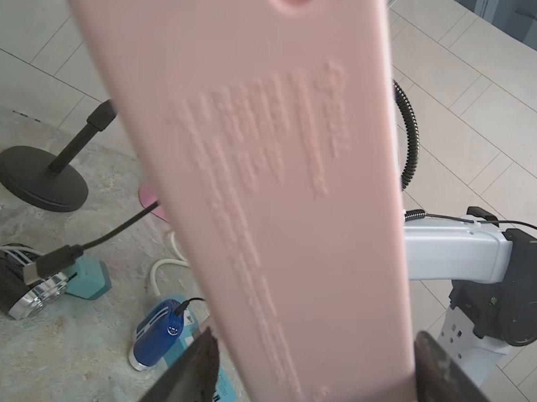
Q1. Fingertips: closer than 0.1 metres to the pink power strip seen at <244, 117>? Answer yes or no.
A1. yes

